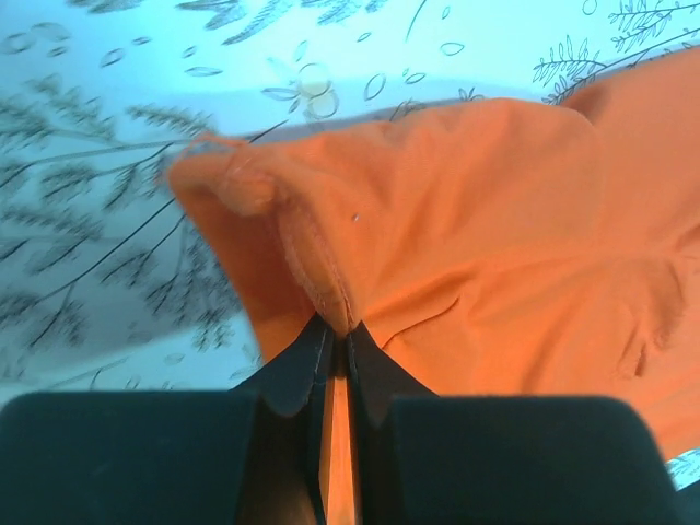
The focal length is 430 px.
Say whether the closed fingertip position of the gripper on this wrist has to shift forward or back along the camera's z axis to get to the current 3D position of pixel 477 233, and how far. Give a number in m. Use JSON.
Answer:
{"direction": "forward", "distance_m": 0.021}

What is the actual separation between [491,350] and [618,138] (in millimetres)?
109

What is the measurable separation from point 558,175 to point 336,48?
4.00 inches

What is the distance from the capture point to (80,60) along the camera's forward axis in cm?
11.3

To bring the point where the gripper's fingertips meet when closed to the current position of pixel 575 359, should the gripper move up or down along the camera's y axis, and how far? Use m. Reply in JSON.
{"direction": "down", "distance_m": 0.034}

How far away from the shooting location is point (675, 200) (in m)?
0.21

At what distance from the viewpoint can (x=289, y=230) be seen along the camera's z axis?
140 millimetres

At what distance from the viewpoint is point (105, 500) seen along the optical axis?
0.03 m

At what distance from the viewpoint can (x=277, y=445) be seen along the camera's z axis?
43 millimetres

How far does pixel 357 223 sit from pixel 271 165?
1.40 inches

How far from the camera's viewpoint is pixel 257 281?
0.510ft

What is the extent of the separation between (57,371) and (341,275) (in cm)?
10.5

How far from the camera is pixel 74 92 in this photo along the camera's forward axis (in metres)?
0.12

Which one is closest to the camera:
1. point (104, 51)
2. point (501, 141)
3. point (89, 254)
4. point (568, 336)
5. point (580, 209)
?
point (104, 51)

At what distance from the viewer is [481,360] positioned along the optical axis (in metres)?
0.21

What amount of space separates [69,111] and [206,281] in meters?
0.07

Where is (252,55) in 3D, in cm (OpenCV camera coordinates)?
(-2.6, -6.3, 12.6)

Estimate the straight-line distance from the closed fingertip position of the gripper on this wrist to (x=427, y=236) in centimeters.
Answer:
4.7

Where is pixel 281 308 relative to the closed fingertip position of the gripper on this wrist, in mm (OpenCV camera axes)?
(-21, -2, 12)

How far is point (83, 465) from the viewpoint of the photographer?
3.0 centimetres

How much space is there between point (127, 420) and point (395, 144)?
129 millimetres

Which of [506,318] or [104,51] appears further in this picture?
[506,318]

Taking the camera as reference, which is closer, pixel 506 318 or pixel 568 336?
pixel 506 318

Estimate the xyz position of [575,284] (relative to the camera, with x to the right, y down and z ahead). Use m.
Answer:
(0.116, 0.009, 0.211)

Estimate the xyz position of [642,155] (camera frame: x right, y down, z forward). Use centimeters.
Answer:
(13.6, -5.0, 19.1)

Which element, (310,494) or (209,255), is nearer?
(310,494)

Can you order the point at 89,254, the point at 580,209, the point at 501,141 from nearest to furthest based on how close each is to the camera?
the point at 89,254, the point at 501,141, the point at 580,209
